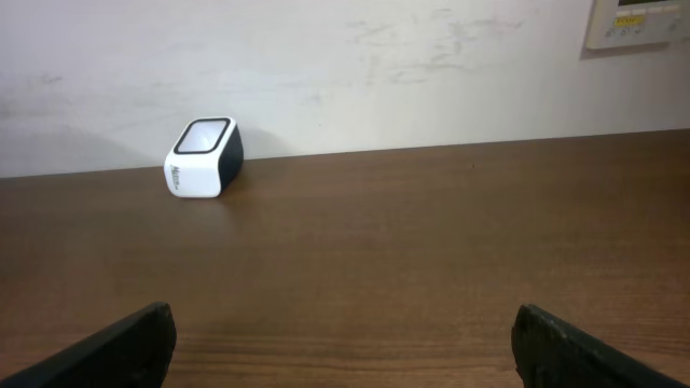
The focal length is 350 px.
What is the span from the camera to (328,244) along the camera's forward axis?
405mm

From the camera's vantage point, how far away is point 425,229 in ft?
1.35

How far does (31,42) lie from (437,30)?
0.65 m

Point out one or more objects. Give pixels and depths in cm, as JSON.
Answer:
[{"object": "wall panel", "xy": [636, 23], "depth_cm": 50.5}, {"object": "scanner", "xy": [203, 158], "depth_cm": 50.9}]

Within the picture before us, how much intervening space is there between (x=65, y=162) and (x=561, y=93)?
910 millimetres

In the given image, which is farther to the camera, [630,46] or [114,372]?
[630,46]

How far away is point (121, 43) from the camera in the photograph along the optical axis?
1.842ft

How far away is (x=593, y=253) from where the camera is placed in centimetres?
34.5

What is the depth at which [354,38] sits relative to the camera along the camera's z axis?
1.765 feet

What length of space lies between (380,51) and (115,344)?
0.55 meters

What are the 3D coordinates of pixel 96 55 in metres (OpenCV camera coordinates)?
(-0.406, -0.228, 0.573)

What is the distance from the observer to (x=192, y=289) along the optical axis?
1.183 ft

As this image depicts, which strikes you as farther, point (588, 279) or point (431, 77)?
point (431, 77)

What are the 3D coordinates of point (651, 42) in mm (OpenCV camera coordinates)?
(461, -224, 517)

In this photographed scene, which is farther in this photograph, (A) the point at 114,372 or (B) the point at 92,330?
(B) the point at 92,330

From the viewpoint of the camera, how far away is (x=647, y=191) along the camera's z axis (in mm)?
432

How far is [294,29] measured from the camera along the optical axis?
536 mm

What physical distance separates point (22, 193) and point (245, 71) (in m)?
0.46
